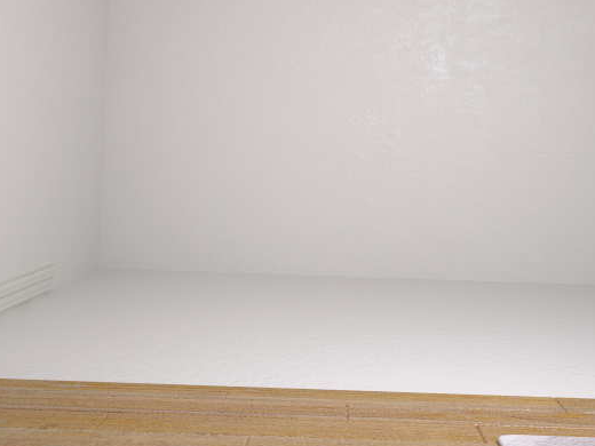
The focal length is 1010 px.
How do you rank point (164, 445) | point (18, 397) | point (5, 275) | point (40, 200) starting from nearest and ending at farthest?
point (164, 445) < point (18, 397) < point (5, 275) < point (40, 200)

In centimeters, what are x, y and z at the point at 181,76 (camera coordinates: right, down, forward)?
(-85, -108, 742)

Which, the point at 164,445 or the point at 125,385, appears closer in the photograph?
the point at 164,445

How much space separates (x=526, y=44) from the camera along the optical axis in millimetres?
7300

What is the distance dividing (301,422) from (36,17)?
3.34 m

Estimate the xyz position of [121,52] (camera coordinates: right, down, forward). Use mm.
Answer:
(-1290, -1258, 7433)

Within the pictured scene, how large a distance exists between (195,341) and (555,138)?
12.1 feet

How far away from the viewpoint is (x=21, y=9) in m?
5.44

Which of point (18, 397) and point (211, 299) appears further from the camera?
point (211, 299)

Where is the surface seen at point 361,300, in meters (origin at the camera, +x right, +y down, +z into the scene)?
(0.39, 0.47, 6.25)

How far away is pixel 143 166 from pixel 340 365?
3594mm

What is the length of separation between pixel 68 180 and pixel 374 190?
221cm

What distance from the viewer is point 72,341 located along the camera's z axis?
467 cm

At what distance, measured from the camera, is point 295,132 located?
24.3 feet

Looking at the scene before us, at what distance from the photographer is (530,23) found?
287 inches

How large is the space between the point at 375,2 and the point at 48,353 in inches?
158

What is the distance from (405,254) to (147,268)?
6.22ft

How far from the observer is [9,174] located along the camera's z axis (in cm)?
542

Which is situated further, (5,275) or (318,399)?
(5,275)

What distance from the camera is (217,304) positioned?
5902 mm

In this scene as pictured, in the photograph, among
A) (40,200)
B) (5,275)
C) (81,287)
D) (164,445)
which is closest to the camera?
(164,445)

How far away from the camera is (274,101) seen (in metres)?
7.41

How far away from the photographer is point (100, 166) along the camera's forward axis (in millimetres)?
7407
